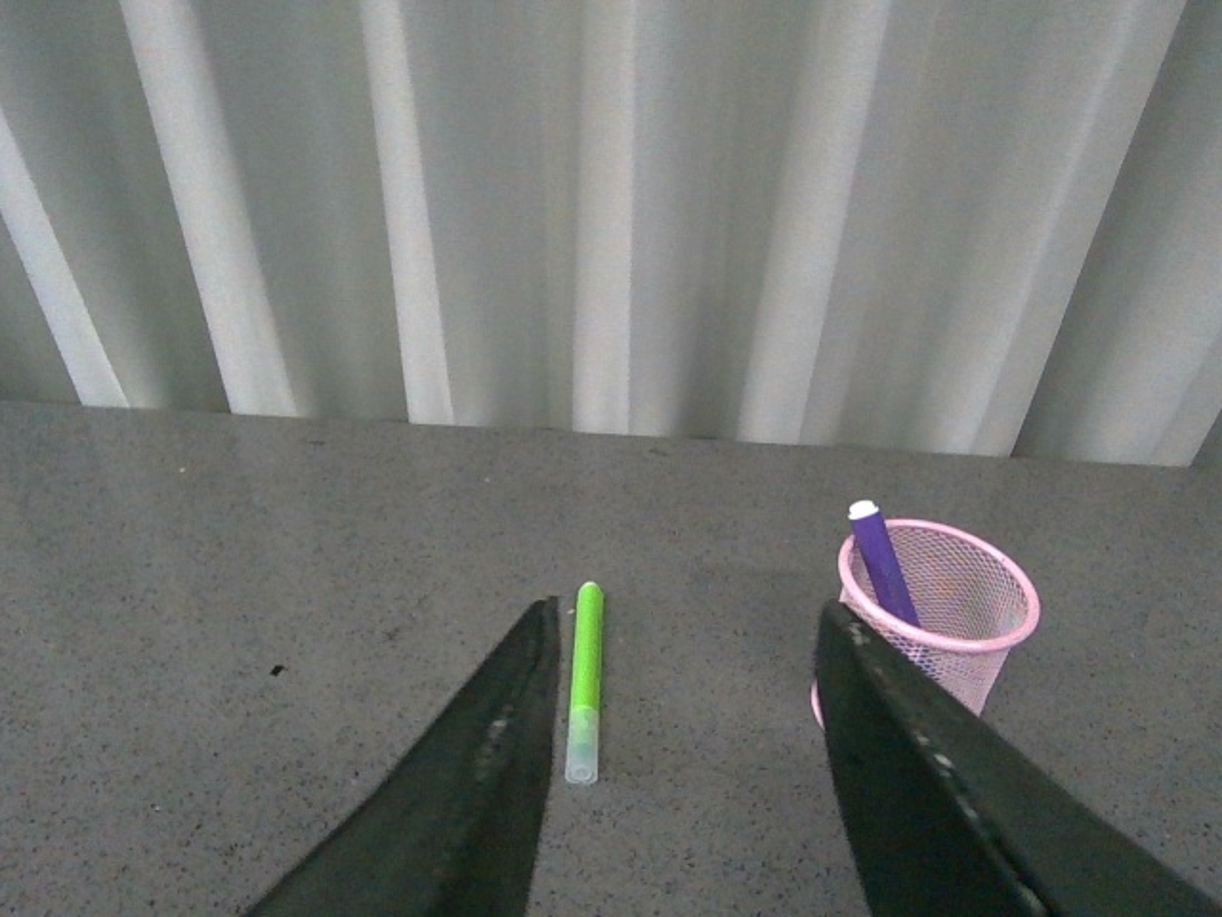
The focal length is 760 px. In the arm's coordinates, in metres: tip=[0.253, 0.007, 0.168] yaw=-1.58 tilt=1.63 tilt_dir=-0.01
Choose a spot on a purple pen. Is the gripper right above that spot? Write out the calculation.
Purple pen: pixel (881, 568)
Going straight down, the gripper lands: below the image
Gap right in the image ≈ 0.126 m
Gap up in the image ≈ 0.225 m
Image right, in the arm's axes = (cos(yaw), sin(yaw)) = (cos(-1.58), sin(-1.58)) = (-0.009, -1.000)
Image up, in the arm's axes = (-sin(yaw), cos(yaw)) = (1.000, -0.009)
Move = gap right · image right + gap up · image up = 0.126 · (-0.009, -1.000) + 0.225 · (1.000, -0.009) = (0.224, -0.128) m
Goal = tip + move = (0.253, 0.007) + (0.224, -0.128) = (0.477, -0.121) m
Distance to move = √(0.224² + (-0.128)²) = 0.258 m
Lined up (within 0.02 m)? 0.258 ≥ 0.02, so no
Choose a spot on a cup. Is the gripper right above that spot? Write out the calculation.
Cup: pixel (940, 616)
Going straight down, the gripper lands: below the image
Gap right in the image ≈ 0.176 m
Gap up in the image ≈ 0.251 m
Image right, in the arm's axes = (cos(yaw), sin(yaw)) = (cos(-1.58), sin(-1.58)) = (-0.009, -1.000)
Image up, in the arm's axes = (-sin(yaw), cos(yaw)) = (1.000, -0.009)
Move = gap right · image right + gap up · image up = 0.176 · (-0.009, -1.000) + 0.251 · (1.000, -0.009) = (0.249, -0.178) m
Goal = tip + move = (0.253, 0.007) + (0.249, -0.178) = (0.502, -0.171) m
Distance to move = √(0.249² + (-0.178)²) = 0.306 m
Lined up (within 0.02 m)? 0.306 ≥ 0.02, so no
